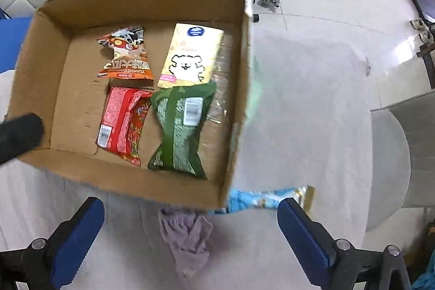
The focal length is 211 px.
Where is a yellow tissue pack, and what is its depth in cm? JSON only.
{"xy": [190, 56], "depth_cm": 24.6}
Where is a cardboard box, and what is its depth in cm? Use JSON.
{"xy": [138, 177], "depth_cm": 24.1}
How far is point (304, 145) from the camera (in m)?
0.269
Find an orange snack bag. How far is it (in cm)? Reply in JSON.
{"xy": [126, 58], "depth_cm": 27.5}
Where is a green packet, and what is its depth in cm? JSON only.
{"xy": [182, 129], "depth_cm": 23.3}
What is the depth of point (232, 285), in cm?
27.0
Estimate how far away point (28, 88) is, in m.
0.254
